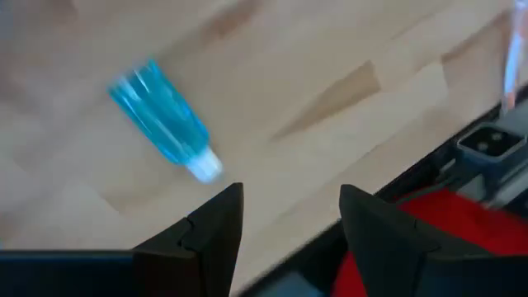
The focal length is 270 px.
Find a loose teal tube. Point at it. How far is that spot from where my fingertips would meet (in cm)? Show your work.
Where the fingertips would meet: pixel (290, 197), depth ≈ 11.0 cm
Loose teal tube: pixel (161, 124), depth ≈ 19.1 cm
Forward = object depth − fingertip depth = 19.1 − 11.0 = 8.1 cm
Right of the fingertips ≈ -8.5 cm
Down from the fingertips ≈ -3.8 cm
Straight-line distance = √(forward² + right² + down²) = √(8.1² + (-8.5)² + (-3.8)²) = 12.3 cm
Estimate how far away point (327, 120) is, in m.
0.249
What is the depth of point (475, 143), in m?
0.284
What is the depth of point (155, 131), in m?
0.192
